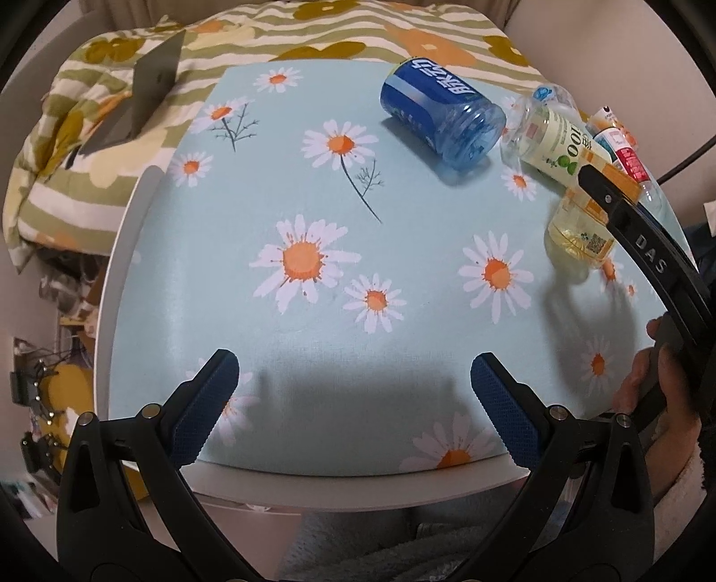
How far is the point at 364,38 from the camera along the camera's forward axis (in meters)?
0.540

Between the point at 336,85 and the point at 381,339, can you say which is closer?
the point at 381,339

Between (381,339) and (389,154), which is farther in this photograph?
(389,154)

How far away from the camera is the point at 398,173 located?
0.199 metres

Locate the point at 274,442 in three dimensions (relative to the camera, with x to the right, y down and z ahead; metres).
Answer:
(-0.046, 0.095, 0.130)

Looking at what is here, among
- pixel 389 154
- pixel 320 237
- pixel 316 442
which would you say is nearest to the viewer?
pixel 316 442

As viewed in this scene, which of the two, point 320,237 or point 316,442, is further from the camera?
point 320,237

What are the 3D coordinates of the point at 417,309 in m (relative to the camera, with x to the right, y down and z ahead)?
(0.037, 0.021, 0.165)

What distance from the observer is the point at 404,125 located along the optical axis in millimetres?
202

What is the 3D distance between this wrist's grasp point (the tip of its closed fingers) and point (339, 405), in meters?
0.041

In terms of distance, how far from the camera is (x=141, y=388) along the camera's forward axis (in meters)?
0.127

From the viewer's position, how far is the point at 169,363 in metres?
0.139

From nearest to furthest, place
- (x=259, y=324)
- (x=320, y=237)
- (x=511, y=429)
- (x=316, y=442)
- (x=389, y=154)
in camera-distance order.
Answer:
(x=511, y=429), (x=316, y=442), (x=259, y=324), (x=320, y=237), (x=389, y=154)

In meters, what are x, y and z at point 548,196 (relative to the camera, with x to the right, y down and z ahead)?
(0.183, -0.074, 0.209)

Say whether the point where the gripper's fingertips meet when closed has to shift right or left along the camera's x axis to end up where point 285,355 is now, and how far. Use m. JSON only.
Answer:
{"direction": "left", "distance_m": 0.040}

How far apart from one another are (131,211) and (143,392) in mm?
119

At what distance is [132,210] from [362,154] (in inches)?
6.91

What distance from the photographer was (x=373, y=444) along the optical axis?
0.441ft

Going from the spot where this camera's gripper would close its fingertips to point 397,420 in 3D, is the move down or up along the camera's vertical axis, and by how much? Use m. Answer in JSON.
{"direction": "down", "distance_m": 0.048}

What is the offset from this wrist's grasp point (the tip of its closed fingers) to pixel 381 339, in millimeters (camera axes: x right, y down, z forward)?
(15, 3, 26)

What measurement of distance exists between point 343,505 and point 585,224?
0.757ft

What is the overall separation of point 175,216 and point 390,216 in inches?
6.26

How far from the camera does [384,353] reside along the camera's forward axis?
0.154m

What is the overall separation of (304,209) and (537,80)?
95.4 centimetres

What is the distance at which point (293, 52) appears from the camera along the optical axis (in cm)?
56.4

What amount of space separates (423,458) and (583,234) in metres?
0.190

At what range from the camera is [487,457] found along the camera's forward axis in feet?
0.435
